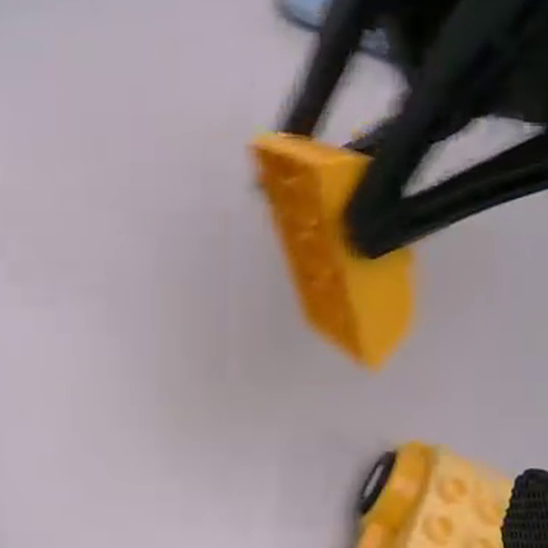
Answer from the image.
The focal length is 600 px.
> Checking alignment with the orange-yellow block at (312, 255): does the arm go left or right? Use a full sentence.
The orange-yellow block at (312, 255) is positioned to the gripper's right.
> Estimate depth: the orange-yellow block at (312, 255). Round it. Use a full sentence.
Seen from the camera, the orange-yellow block at (312, 255) lies at a depth of 14cm.
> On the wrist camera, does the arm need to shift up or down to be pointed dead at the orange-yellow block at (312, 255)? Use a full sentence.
In the camera picture, the jaws need to travel toward the orange-yellow block at (312, 255) by going up.
